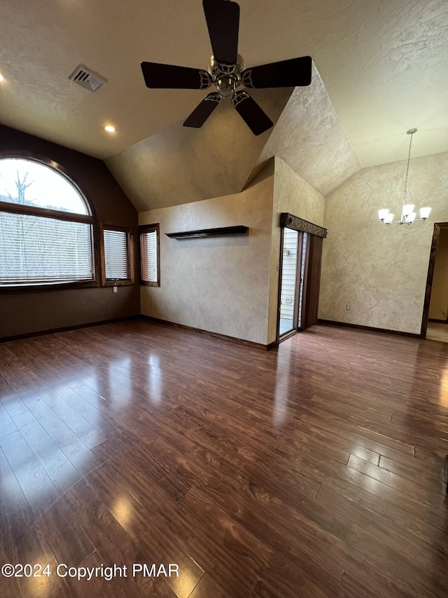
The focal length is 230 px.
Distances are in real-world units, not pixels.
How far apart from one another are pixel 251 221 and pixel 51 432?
367 centimetres

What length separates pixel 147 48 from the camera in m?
2.29

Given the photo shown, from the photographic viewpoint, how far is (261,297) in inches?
152

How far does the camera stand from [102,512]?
130cm

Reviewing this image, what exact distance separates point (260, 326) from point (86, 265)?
3979mm

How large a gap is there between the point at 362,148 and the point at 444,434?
4495mm

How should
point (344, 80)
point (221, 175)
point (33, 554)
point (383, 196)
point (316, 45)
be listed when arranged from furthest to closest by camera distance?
point (383, 196) → point (221, 175) → point (344, 80) → point (316, 45) → point (33, 554)

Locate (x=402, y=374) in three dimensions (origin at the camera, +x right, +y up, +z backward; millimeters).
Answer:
(2406, -1008, -3094)

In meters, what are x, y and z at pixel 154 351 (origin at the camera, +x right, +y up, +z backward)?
(-1.15, -0.87, -3.80)

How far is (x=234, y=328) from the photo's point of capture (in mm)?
4281

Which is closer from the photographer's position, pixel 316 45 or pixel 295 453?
pixel 295 453

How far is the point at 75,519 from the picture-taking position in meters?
1.26

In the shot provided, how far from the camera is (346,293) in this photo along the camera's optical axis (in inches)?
213

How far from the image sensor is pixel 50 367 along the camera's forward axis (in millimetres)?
3133

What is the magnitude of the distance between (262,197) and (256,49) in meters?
1.70

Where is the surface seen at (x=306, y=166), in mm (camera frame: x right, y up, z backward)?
(1475, 2373, -4125)

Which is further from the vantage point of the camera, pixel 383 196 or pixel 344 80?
pixel 383 196

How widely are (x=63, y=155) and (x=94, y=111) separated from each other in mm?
1722

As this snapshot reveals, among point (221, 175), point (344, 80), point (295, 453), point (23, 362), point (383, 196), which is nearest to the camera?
point (295, 453)

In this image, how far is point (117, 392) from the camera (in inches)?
100.0

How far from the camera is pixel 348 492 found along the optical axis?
4.76ft

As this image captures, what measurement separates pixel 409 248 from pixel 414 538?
495cm
